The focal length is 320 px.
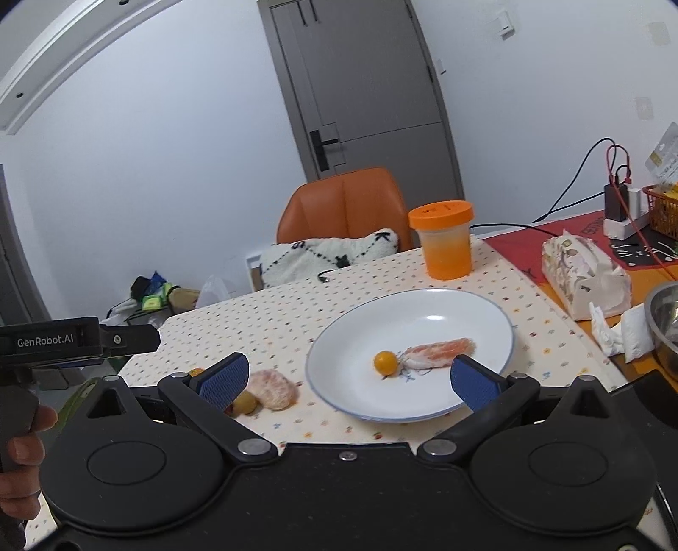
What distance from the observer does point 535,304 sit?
33.7cm

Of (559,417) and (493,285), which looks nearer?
(559,417)

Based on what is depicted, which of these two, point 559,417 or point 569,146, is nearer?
point 559,417

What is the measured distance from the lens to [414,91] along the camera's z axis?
5.087 ft

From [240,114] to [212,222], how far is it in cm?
66.5

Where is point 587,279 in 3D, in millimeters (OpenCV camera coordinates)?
(260, -1, 272)

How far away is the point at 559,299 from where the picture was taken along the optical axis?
343mm

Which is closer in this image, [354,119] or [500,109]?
[500,109]

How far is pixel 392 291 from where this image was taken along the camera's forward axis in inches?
19.33

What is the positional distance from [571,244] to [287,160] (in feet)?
5.32

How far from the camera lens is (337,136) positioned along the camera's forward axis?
163.1 centimetres

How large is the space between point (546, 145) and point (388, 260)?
2.534ft

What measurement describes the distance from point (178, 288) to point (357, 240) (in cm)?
140.1

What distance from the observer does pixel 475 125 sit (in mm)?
1317

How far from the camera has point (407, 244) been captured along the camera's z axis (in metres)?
0.92

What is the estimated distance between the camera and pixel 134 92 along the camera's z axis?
1399mm

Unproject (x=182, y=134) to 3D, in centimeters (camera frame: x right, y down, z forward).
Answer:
(-98.8, -87.2, 155.3)

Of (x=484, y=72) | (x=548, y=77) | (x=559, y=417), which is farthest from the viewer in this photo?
(x=484, y=72)

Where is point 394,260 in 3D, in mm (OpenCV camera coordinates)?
(91, -41, 617)

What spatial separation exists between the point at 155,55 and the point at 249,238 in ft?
4.62

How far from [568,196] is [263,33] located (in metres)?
1.75

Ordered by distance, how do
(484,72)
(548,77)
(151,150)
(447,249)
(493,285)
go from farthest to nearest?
(151,150) > (484,72) > (548,77) > (447,249) > (493,285)

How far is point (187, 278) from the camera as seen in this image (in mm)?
1877
